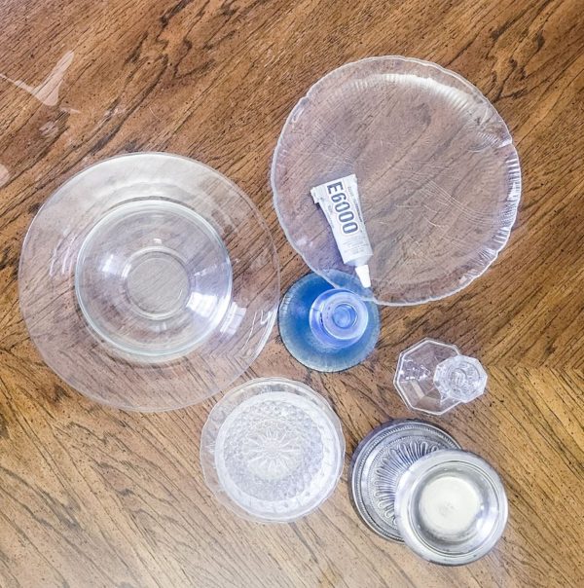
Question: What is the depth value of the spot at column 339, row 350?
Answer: 1.24 m.

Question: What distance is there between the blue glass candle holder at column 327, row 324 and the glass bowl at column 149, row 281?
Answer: 0.23 m.

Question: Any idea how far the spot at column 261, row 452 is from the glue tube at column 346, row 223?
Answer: 0.30 m.

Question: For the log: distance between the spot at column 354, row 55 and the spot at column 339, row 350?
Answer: 0.37 m.

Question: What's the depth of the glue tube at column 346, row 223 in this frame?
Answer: 1.25 m.

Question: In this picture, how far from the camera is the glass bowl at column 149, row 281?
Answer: 1.24 m.

